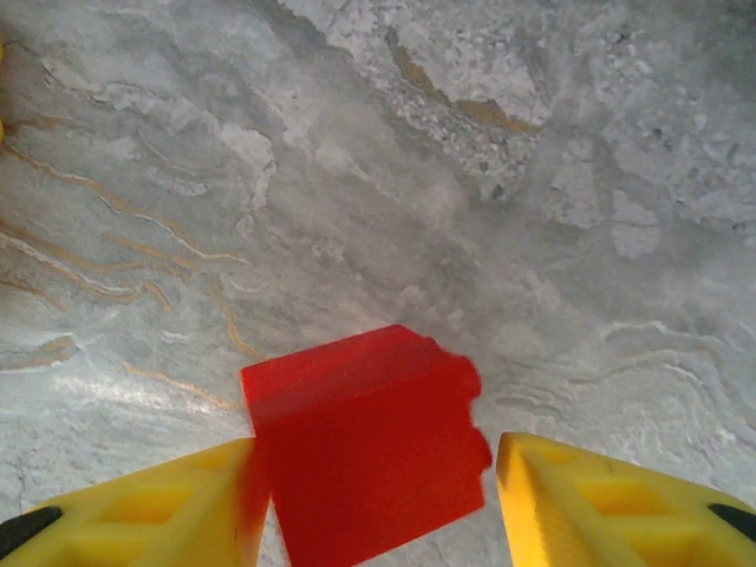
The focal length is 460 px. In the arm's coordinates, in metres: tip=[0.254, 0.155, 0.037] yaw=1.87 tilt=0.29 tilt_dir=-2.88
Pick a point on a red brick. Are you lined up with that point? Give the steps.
Red brick: pixel (360, 449)
Spot straight below the gripper: (384, 458)
Error right in the picture ≈ -0.004 m
Error up in the picture ≈ 0.008 m
Picture right, in the arm's axes = (cos(yaw), sin(yaw)) = (cos(1.87), sin(1.87)) = (-0.295, 0.956)
Picture up, in the arm's axes = (-sin(yaw), cos(yaw)) = (-0.956, -0.295)
Move = error right * picture right + error up * picture up = -0.004 * (-0.295, 0.956) + 0.008 * (-0.956, -0.295) = (-0.006, -0.006) m
Goal = tip + move = (0.254, 0.155) + (-0.006, -0.006) = (0.248, 0.149) m
Length of the move = sqrt((-0.006)^2 + (-0.006)^2) = 0.008 m
Lined up (within 0.02 m)? 0.008 < 0.02, so yes
